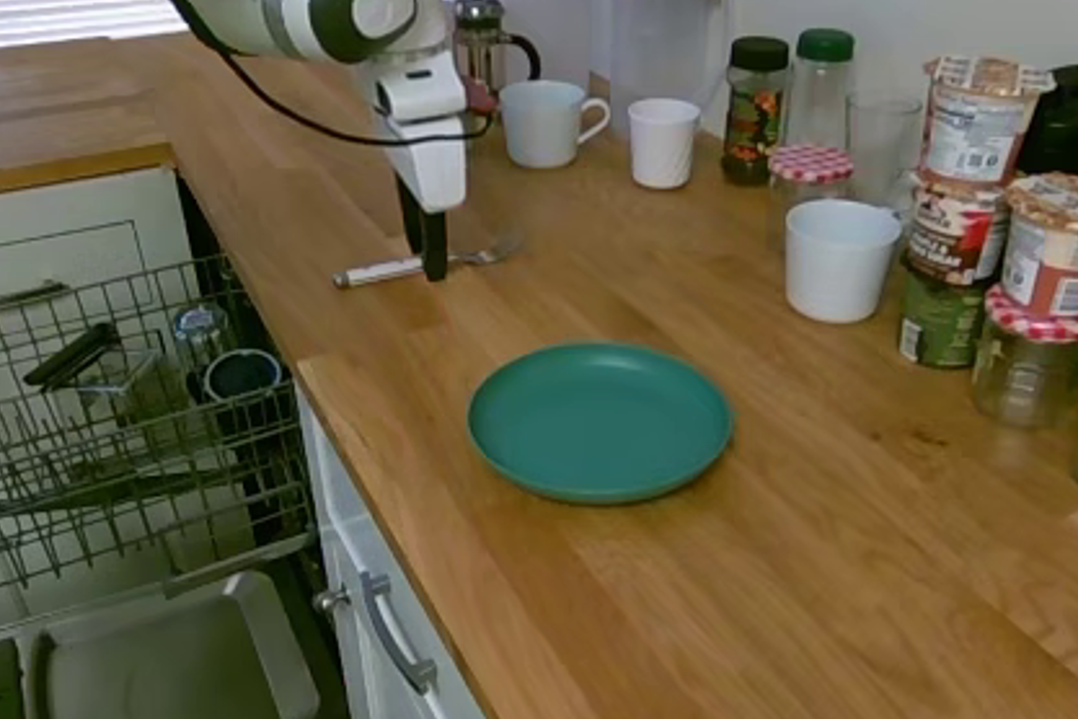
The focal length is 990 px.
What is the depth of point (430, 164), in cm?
82.9
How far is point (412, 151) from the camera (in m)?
0.821
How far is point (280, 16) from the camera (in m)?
0.738
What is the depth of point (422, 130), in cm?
82.2
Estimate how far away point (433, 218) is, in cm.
90.2
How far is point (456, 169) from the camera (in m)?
0.838
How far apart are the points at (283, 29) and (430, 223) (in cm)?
21.9
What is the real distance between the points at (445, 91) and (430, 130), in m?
0.034
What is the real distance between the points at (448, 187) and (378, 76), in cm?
10.7
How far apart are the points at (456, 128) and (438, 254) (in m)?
0.141
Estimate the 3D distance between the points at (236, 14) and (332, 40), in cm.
8.5
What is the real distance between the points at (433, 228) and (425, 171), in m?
0.088
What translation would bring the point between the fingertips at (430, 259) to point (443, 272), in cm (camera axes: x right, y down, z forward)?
1.7, 1.7, -3.6
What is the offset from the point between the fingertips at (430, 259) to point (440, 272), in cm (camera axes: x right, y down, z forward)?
1.5, 1.7, -3.8
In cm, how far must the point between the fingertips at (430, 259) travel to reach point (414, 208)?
5.4
